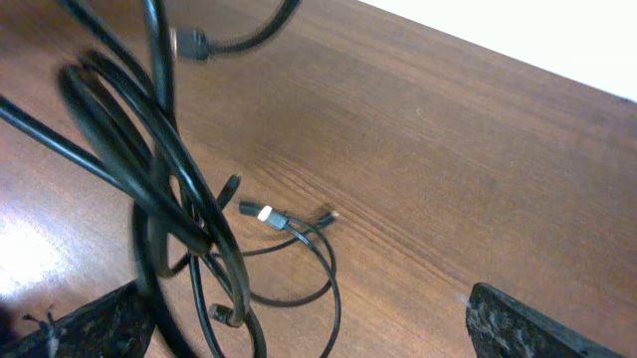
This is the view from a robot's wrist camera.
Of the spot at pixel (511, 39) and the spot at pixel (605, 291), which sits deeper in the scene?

The spot at pixel (511, 39)

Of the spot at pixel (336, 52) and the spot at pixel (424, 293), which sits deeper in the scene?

The spot at pixel (336, 52)

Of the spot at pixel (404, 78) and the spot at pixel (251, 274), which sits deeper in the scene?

The spot at pixel (404, 78)

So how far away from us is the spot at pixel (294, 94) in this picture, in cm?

53.1 centimeters

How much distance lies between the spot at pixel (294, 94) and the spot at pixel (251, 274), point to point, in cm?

29.3 centimeters

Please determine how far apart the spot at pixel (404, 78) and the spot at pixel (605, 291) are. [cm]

39.6 centimeters

